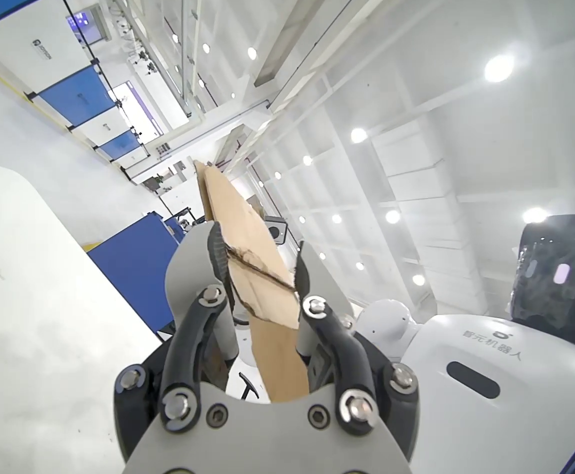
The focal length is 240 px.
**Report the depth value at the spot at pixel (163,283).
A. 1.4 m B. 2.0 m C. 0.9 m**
A. 1.4 m

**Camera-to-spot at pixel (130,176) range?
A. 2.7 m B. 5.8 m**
B. 5.8 m

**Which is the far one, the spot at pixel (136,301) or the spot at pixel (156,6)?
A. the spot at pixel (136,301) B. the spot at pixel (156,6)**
B. the spot at pixel (156,6)

